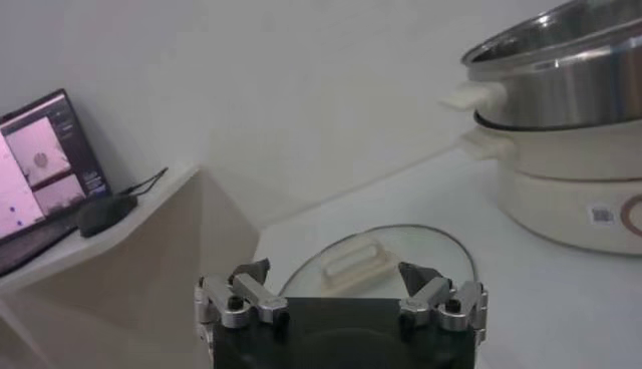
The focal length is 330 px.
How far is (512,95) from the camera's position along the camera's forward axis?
0.310 metres

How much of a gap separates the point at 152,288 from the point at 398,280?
67.8 cm

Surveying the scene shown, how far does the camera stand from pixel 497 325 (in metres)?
0.317

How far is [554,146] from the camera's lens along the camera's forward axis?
302mm

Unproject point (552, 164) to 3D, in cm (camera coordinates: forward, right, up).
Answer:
(31.5, 22.2, 2.0)

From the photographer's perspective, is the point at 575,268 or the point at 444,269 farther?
the point at 444,269

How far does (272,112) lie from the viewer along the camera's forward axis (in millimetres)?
687

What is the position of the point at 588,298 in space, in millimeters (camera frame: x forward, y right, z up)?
(301, 246, -104)

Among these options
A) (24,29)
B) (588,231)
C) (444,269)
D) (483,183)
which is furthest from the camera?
(24,29)

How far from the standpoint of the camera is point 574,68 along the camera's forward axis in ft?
0.849

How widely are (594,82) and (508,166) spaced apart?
0.132m

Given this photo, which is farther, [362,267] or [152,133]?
[152,133]

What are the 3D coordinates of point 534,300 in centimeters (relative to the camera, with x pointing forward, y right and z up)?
(32.3, 21.0, -11.3)

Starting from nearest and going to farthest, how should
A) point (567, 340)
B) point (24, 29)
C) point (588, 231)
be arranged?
1. point (567, 340)
2. point (588, 231)
3. point (24, 29)

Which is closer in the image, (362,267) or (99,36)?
(362,267)

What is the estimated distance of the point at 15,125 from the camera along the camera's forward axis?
0.658m

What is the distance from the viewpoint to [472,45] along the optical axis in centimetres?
64.4

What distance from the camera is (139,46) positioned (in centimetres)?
63.8

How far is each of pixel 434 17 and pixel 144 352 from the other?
1.086 metres

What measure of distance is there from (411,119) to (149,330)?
0.855 metres

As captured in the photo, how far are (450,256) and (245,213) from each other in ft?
1.599

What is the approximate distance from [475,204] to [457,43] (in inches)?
13.29

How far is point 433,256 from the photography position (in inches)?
17.25
